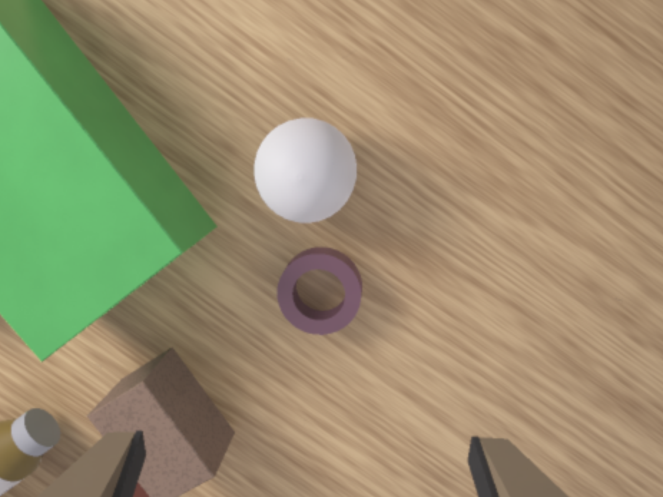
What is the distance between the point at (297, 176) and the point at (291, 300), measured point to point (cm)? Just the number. 8.7
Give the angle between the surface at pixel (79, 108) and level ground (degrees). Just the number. 90
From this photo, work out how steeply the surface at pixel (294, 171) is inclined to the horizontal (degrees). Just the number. 8
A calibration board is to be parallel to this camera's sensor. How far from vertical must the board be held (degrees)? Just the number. 77
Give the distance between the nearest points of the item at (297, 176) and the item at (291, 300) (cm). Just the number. 2.2
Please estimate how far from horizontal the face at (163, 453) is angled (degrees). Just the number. 0
